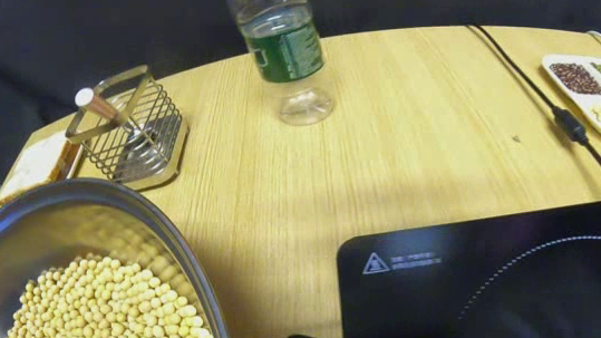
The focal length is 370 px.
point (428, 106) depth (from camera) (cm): 28
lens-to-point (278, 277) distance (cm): 20
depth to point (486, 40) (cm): 36
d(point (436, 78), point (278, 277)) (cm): 25
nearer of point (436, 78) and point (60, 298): point (60, 298)
